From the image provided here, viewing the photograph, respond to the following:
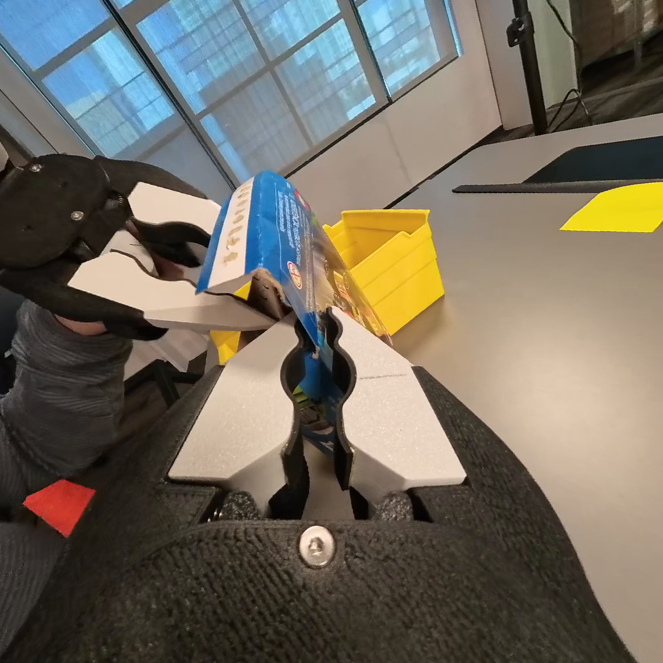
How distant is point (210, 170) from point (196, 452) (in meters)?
2.934

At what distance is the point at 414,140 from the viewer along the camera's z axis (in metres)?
2.814

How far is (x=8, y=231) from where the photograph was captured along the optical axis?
14.4 centimetres

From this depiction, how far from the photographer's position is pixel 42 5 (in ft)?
6.178

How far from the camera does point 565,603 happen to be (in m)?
0.048

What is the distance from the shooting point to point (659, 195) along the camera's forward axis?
1.010 feet

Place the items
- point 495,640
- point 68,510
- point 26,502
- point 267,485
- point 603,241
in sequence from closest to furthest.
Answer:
point 495,640 → point 267,485 → point 603,241 → point 26,502 → point 68,510

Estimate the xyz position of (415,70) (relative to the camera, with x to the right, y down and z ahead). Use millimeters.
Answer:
(718, -2261, 2702)

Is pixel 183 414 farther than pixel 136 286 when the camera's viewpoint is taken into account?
No

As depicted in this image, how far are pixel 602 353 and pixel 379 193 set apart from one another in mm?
2978

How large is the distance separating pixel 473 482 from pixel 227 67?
311.9cm

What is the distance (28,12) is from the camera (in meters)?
1.873

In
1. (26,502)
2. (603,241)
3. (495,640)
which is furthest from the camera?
(26,502)

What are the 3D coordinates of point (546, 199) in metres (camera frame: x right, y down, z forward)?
(0.275, -0.169, 0.406)

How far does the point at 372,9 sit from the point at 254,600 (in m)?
3.531

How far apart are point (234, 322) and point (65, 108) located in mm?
3088

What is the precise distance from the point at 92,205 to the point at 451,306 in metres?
0.324

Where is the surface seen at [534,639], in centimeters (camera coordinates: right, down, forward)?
(2.7, 4.1, 4.1)

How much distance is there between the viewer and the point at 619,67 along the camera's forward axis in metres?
2.646

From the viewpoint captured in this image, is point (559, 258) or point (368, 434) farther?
point (559, 258)

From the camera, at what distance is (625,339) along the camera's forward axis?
8.77 inches

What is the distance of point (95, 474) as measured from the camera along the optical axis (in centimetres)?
190.0

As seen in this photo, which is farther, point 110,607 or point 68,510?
point 68,510
